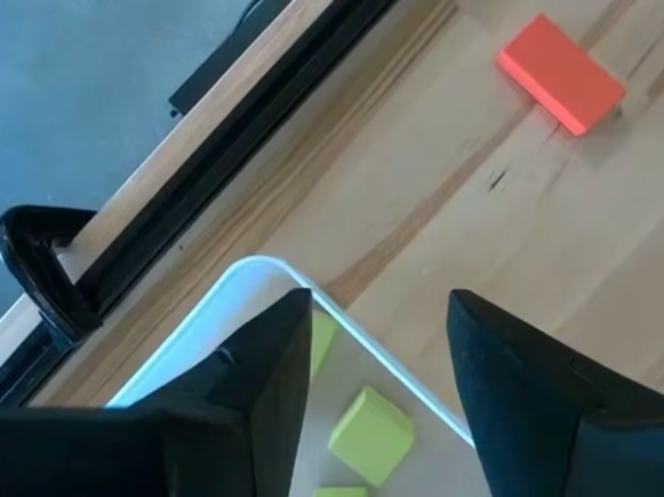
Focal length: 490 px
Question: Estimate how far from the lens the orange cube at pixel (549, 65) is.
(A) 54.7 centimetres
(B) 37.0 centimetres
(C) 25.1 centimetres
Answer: C

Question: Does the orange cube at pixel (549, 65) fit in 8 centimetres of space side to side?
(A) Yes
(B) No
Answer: A

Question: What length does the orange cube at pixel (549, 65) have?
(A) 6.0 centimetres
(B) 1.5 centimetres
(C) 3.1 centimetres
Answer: A

